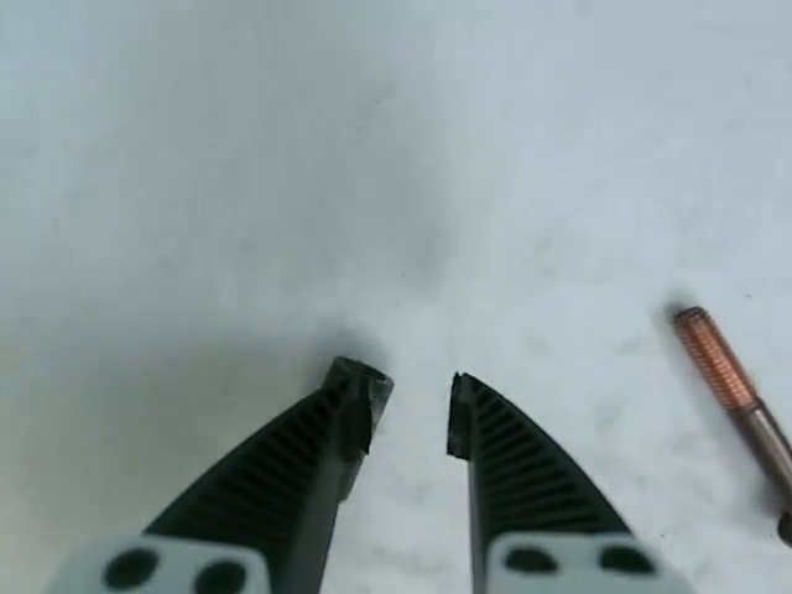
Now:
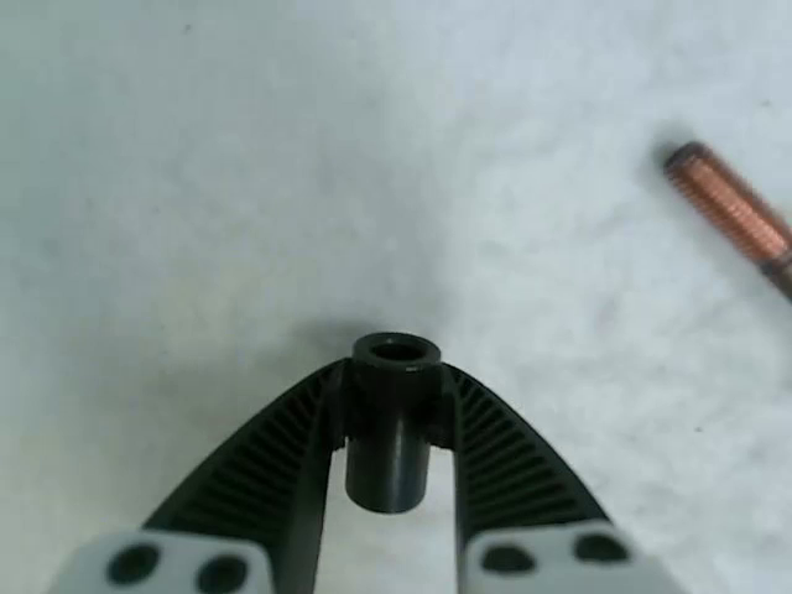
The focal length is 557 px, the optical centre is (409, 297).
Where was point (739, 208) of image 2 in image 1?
[722, 362]
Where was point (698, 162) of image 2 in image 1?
[700, 321]
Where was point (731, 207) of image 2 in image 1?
[717, 360]
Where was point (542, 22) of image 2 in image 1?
[609, 196]
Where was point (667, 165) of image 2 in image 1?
[676, 317]
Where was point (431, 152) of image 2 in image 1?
[507, 262]
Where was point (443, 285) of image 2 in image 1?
[488, 366]
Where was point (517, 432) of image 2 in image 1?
on the gripper
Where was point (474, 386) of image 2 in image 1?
on the gripper
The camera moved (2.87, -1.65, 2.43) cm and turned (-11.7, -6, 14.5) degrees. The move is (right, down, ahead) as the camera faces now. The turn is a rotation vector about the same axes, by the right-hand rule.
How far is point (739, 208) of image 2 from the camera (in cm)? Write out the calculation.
In image 1: (722, 362)
Lens distortion: small
Corrected for the turn = (722, 362) rotated by (11.7, 6, -14.5) degrees = (800, 155)
Shift in x = 800 - 739 = 61 px
Pixels from centre = 800 - 409 = 391 px
Depth = (focal length × move right - pixels from centre × move ahead) / shift = (557 × 2.87 - 391 × 2.43) / 61 = (1598.59 - 950.13) / 61 = 648.46 / 61 = 10.6 cm
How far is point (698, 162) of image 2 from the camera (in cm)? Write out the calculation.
In image 1: (700, 321)
Lens distortion: small
Corrected for the turn = (700, 321) rotated by (11.7, 6, -14.5) degrees = (769, 116)
Shift in x = 769 - 698 = 71 px
Pixels from centre = 769 - 409 = 360 px
Depth = (focal length × move right - pixels from centre × move ahead) / shift = (557 × 2.87 - 360 × 2.43) / 71 = (1598.59 - 874.8) / 71 = 723.79 / 71 = 10.2 cm
